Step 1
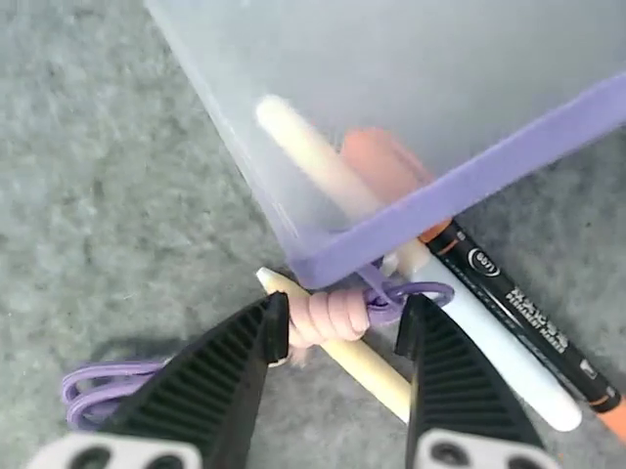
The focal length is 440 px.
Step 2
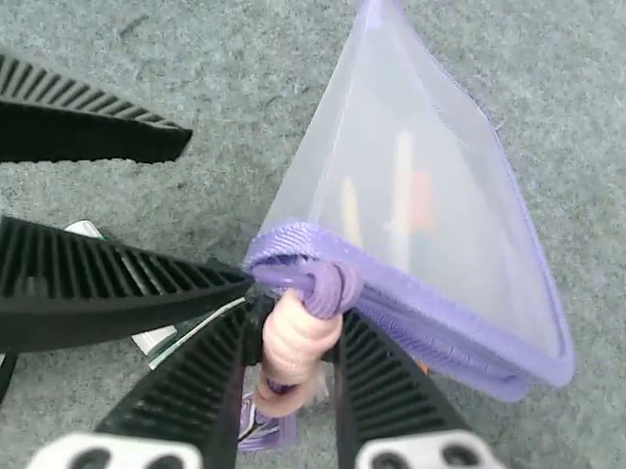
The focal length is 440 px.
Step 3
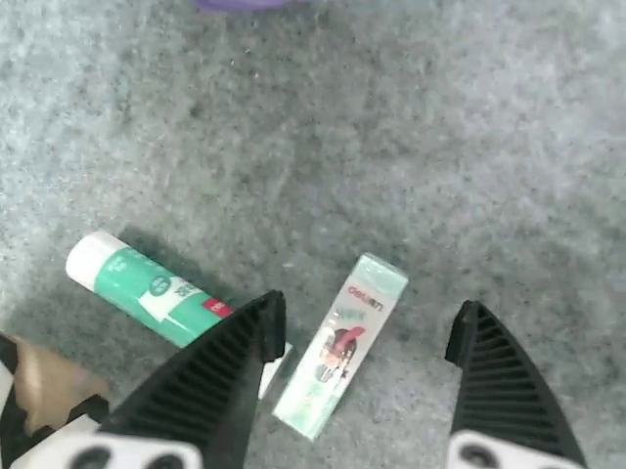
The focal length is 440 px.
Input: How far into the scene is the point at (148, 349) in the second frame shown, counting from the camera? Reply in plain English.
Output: Its depth is about 9.0 inches.
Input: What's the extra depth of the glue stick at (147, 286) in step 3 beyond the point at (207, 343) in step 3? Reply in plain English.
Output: 1.7 inches more distance.
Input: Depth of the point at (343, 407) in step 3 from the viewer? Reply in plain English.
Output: I'd estimate 6.0 inches.
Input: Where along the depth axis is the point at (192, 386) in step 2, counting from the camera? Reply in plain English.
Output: Approximately 3.5 inches.
